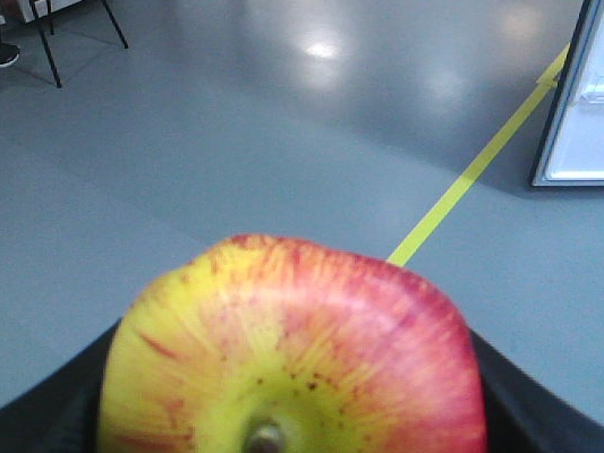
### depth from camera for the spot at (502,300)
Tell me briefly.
5.3 feet or so.

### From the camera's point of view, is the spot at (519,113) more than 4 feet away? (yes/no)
yes

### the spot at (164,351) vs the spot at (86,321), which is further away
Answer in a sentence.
My answer is the spot at (86,321).

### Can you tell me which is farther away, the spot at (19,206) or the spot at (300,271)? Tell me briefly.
Looks like the spot at (19,206).

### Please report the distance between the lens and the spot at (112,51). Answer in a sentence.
It's 9.5 feet away.

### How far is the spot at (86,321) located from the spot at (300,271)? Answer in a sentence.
My estimate is 5.4 feet.

